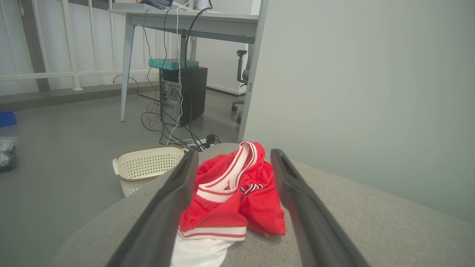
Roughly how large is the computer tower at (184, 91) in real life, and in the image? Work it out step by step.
Actual size ≈ 44.5 cm
Endpoints: (184, 69), (184, 125)
Size in the image = 125 - 69 = 56 px
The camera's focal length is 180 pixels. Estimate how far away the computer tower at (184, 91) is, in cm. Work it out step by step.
Distance from the camera = focal length · actual size / size in the image = 180 · 44.5 / 56 = 143.0 cm
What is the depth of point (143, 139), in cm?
128.3
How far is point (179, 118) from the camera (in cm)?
145.2
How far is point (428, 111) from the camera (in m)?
0.533
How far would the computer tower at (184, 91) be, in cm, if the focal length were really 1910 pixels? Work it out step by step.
Distance from the camera = focal length · actual size / size in the image = 1910 · 44.5 / 56 = 1517.8 cm
